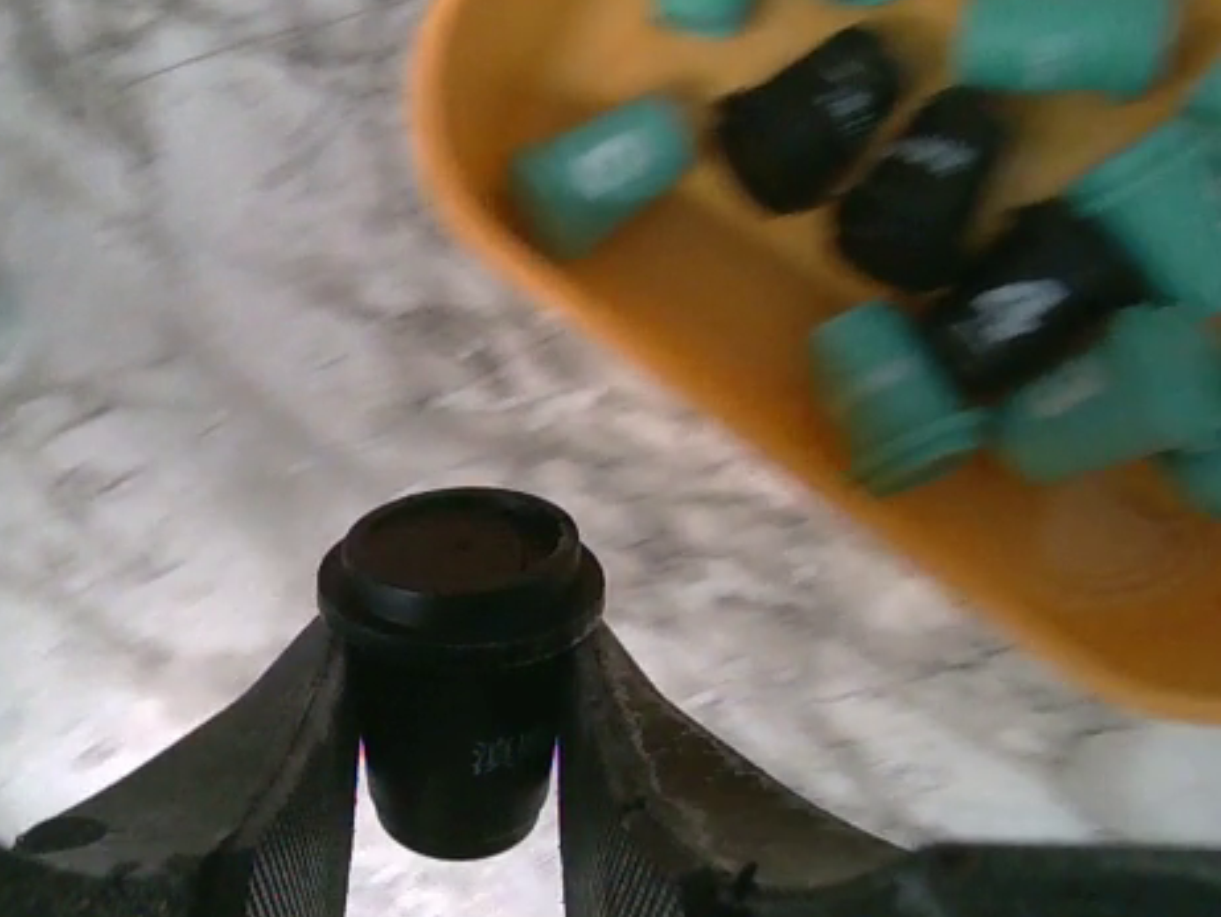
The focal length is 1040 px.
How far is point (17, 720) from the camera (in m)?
0.334
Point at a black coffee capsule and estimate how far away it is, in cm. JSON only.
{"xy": [791, 130], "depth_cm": 24.9}
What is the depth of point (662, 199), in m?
0.284
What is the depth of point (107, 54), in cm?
32.4
